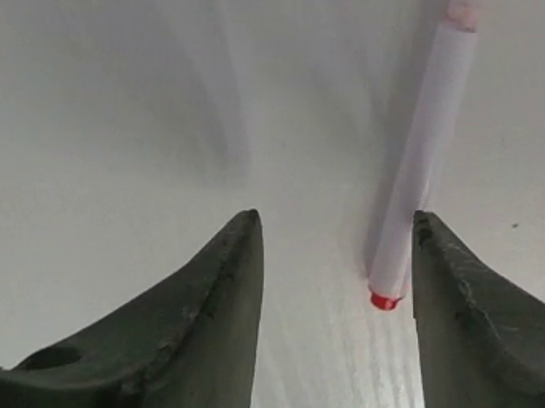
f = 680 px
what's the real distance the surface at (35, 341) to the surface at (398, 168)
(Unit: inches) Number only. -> 4.0
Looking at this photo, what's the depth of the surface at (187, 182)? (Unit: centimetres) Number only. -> 15.7
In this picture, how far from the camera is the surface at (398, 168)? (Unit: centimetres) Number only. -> 15.3
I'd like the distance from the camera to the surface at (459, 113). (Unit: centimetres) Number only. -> 14.6
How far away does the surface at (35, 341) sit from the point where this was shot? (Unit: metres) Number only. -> 0.181
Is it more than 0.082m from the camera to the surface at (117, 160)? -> yes
